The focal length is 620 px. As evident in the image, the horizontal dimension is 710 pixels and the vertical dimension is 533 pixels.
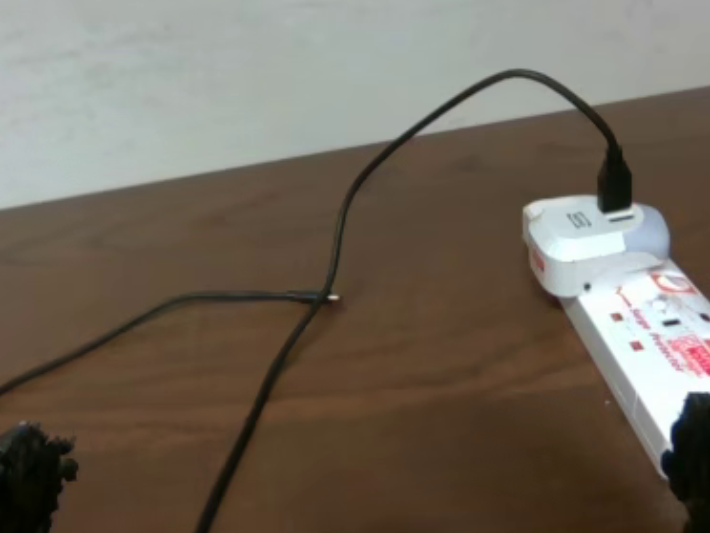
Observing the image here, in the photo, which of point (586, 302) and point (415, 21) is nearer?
point (586, 302)

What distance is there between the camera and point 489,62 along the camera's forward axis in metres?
0.56

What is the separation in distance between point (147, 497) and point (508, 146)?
16.22 inches

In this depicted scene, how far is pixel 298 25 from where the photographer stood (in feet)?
1.76

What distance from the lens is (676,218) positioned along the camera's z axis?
0.42 metres

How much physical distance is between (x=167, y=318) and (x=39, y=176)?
0.29 meters

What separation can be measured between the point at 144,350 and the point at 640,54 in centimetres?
50.1

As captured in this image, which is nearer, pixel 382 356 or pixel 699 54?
pixel 382 356

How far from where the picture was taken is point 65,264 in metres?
0.51

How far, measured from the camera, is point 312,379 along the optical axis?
0.35m

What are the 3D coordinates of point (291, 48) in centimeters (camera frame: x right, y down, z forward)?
(-5.8, -19.6, 54.8)

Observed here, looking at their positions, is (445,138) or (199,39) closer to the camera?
(199,39)

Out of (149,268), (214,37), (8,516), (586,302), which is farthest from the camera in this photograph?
(214,37)

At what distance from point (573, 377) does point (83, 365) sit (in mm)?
296

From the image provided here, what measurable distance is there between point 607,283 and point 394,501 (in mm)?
159

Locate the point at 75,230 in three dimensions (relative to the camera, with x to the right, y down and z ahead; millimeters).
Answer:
(-256, -33, 559)

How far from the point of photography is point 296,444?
1.037 ft

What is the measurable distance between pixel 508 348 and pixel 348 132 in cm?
31.7

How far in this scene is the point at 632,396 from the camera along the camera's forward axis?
0.28 metres

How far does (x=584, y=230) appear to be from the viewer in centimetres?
33.3

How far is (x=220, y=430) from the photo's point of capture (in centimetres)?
33.2

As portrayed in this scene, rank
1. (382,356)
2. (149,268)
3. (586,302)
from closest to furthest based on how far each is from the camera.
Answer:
(586,302) < (382,356) < (149,268)

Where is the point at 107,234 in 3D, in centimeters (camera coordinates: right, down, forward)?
(-21.9, -2.9, 54.1)
